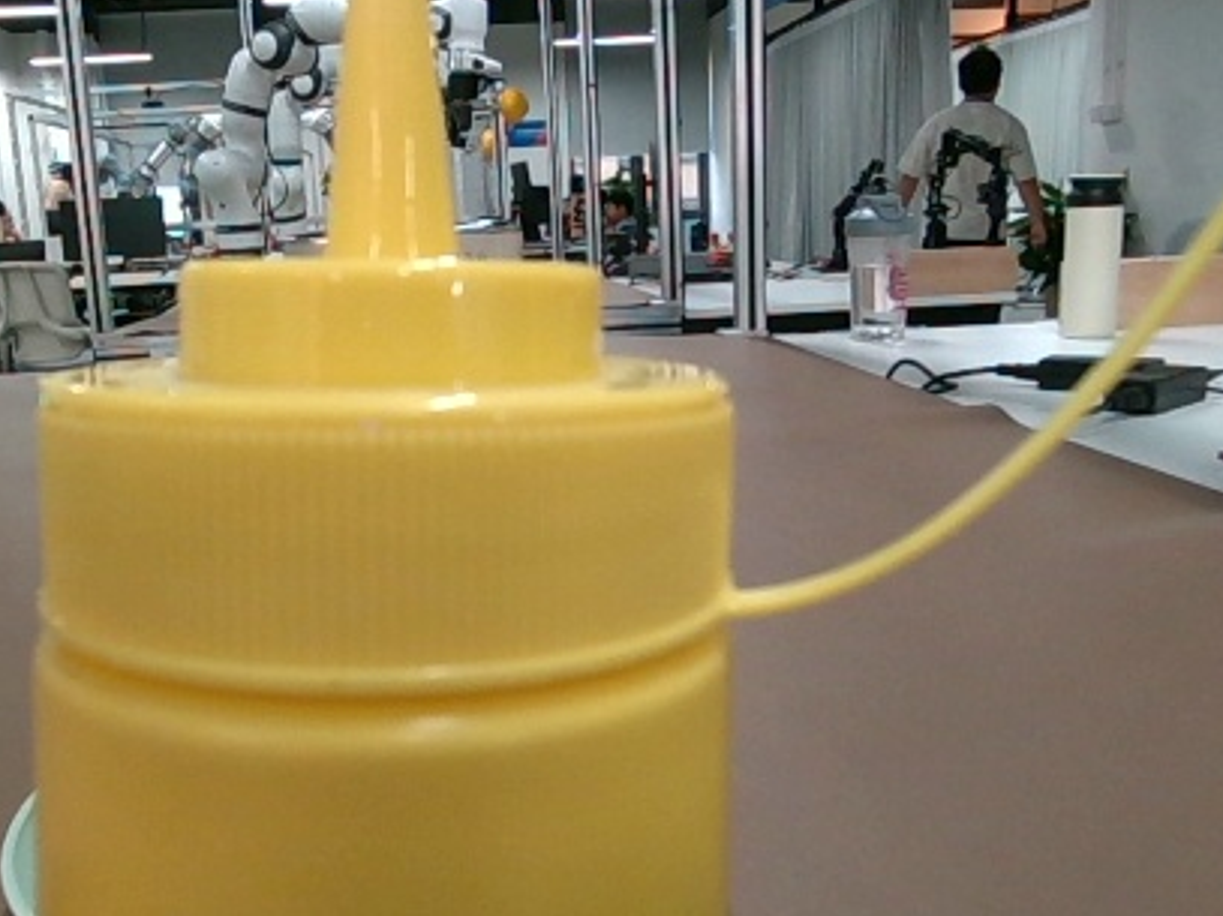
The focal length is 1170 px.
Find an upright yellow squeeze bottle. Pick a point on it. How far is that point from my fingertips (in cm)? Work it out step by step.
Where the fingertips would meet: at (432, 869), depth ≈ 16.4 cm
Upright yellow squeeze bottle: at (383, 713), depth ≈ 8.1 cm
Forward = object depth - fingertip depth = 8.1 - 16.4 = -8.3 cm
Right of the fingertips ≈ 0.2 cm
Down from the fingertips ≈ -4.1 cm
Distance = √(forward² + right² + down²) = √((-8.3)² + 0.2² + (-4.1)²) = 9.3 cm
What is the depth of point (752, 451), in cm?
89.5
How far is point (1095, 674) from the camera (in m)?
0.448
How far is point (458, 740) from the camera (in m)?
0.082
